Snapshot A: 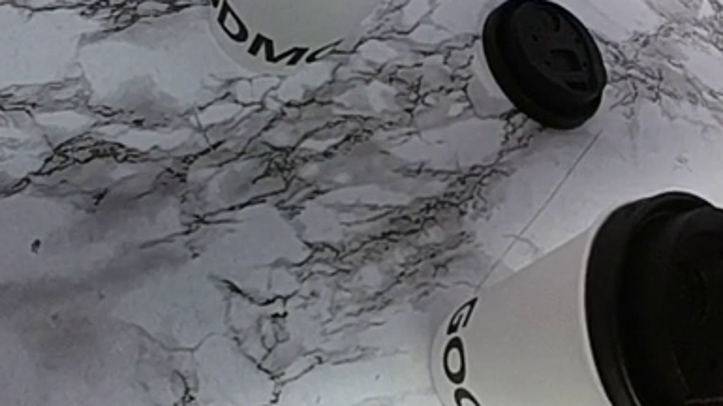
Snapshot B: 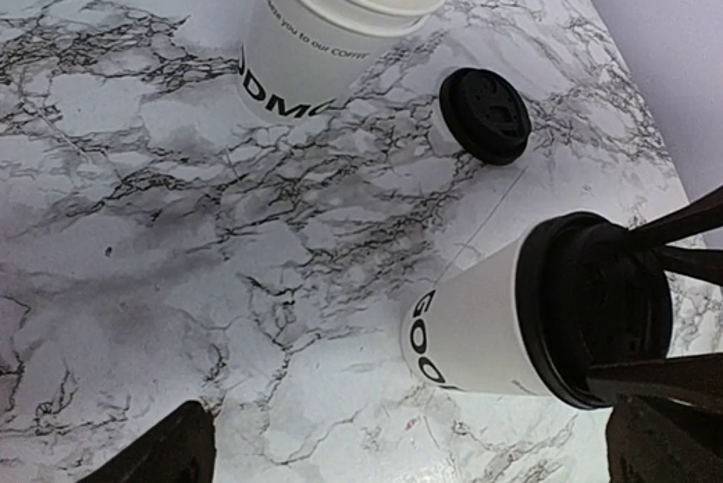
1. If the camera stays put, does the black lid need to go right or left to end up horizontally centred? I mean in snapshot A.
Left
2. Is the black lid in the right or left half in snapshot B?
Right
